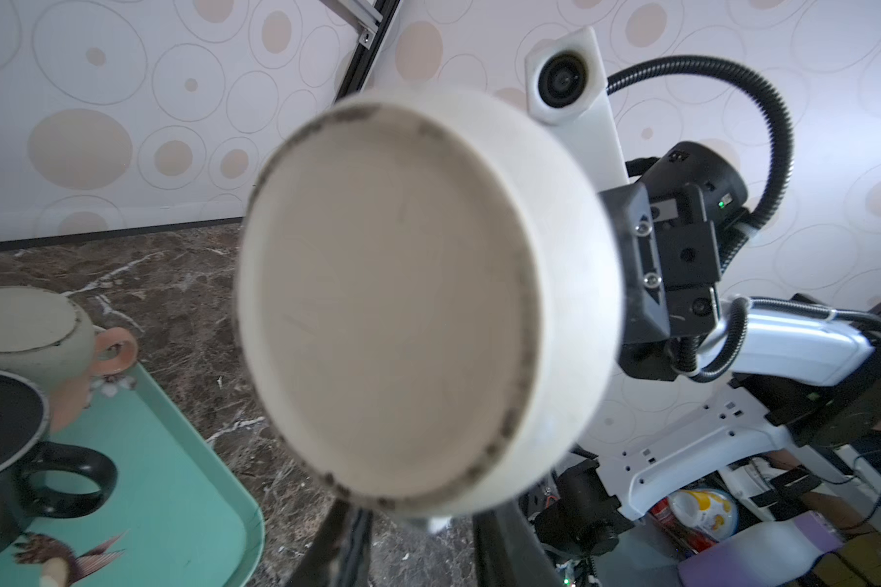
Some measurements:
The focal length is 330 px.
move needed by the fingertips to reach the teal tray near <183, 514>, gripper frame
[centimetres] Left by 21.2 centimeters, down by 20.9 centimeters and forward by 12.1 centimeters.
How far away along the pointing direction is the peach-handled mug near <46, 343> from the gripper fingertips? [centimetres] 14.6 centimeters.
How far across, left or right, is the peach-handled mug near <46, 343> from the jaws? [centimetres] Left by 27.8 centimeters.
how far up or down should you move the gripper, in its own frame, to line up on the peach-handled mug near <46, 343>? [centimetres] Down by 5.3 centimeters.
